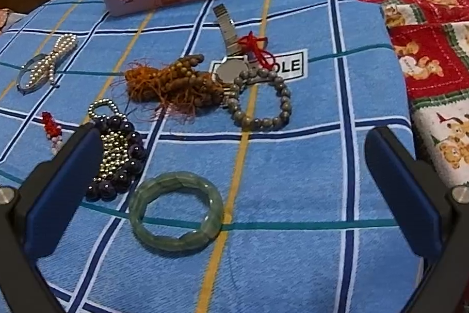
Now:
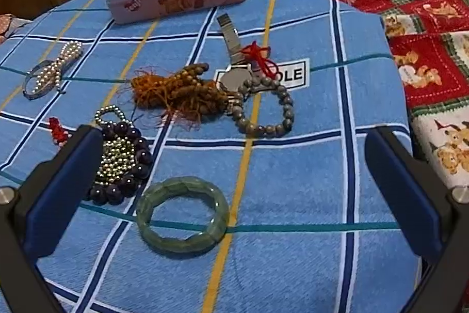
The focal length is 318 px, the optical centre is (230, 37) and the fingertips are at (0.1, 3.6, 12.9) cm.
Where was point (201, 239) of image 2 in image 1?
[196, 237]
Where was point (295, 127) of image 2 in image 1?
[293, 120]
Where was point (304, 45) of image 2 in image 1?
[301, 36]
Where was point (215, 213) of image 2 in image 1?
[209, 210]
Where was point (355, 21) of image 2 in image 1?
[354, 11]
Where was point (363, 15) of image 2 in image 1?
[362, 5]
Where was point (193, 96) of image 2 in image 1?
[188, 89]
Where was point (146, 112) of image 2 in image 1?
[140, 106]
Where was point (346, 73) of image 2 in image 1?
[345, 64]
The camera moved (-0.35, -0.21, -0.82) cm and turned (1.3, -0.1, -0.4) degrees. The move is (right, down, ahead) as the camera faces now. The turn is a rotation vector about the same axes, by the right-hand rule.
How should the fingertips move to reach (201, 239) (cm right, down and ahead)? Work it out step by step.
Same point in image 1: (196, 237)
Lens distortion: too large to triangulate
Depth ≈ 16.9 cm
Right of the camera ≈ -1.8 cm
Down from the camera ≈ 12.6 cm
Offset = (right, down, depth) - fingertips = (-1.8, 12.6, 16.9) - (0.1, 3.6, 12.9) = (-1.9, 9.0, 4.0) cm
Between the fingers? no
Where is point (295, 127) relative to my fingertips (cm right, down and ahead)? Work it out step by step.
Same point in image 1: (293, 120)
Lens distortion: small
With the camera's turn undone = (293, 120) rotated by (-1.3, 0.1, 0.4) degrees = (293, 128)
Disparity in x = 293 - 295 = -2 px, too small to triangulate
Depth ≈ 24.7 cm
Right of the camera ≈ 5.2 cm
Down from the camera ≈ 7.3 cm
Offset = (right, down, depth) - fingertips = (5.2, 7.3, 24.7) - (0.1, 3.6, 12.9) = (5.1, 3.7, 11.8) cm
Between the fingers? no
